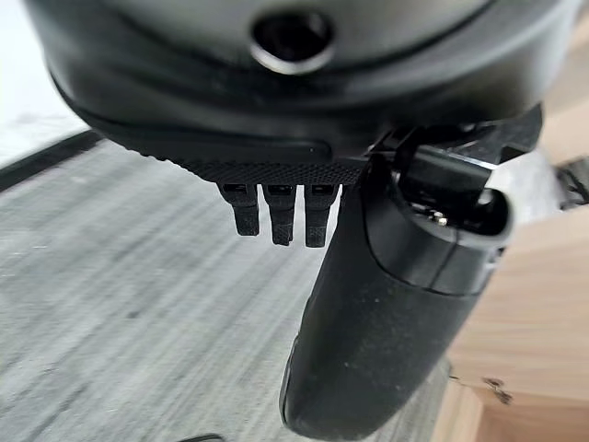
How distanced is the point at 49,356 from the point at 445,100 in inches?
25.25

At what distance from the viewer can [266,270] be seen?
70.8cm

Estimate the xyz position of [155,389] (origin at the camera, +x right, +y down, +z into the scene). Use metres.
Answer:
(-0.280, 0.292, 0.522)

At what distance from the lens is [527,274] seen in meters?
0.666

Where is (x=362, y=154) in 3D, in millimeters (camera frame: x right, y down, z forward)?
(13, -18, 65)

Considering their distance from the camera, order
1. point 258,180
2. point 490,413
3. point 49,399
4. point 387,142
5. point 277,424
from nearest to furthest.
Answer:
point 387,142 < point 258,180 < point 49,399 < point 277,424 < point 490,413

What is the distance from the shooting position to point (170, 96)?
5.1cm

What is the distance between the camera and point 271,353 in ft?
2.166

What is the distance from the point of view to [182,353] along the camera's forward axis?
56.0 centimetres

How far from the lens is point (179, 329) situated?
0.568m

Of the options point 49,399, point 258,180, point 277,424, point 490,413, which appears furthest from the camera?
point 490,413

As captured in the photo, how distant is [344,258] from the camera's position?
6.6cm

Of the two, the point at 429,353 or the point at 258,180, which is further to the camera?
the point at 258,180

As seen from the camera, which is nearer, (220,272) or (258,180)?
(258,180)

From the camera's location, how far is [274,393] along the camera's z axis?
64.1 cm

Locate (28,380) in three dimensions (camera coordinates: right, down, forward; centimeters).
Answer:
(-43.6, 23.3, 43.5)

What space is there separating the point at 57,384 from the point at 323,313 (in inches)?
23.68

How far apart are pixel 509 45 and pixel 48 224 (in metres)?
0.667

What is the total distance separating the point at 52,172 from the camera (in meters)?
0.520

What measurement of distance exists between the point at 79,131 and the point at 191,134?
0.668 meters

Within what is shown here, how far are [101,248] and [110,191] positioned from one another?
0.115 m

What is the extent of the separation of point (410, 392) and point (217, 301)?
608mm

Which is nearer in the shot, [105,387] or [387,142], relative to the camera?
[387,142]
